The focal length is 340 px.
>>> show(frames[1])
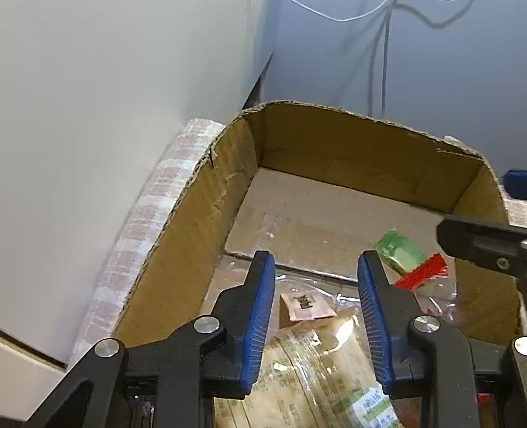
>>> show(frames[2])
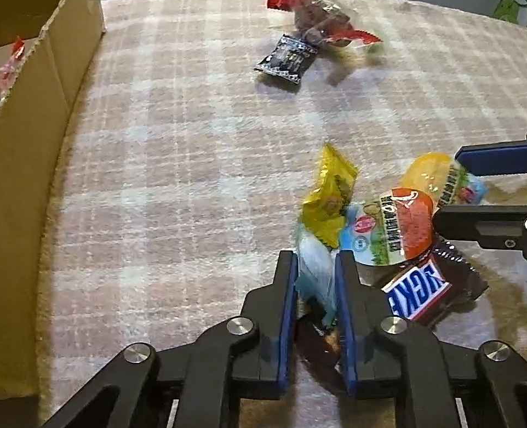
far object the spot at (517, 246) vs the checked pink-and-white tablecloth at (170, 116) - The checked pink-and-white tablecloth at (170, 116).
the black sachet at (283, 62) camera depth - 8 inches.
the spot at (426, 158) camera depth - 6 inches.
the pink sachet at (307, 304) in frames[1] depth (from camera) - 7 inches.
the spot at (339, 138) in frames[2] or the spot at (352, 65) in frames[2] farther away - The spot at (352, 65) in frames[2].
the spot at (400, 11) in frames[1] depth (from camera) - 19 inches.
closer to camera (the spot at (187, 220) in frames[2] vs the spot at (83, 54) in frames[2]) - The spot at (187, 220) in frames[2].
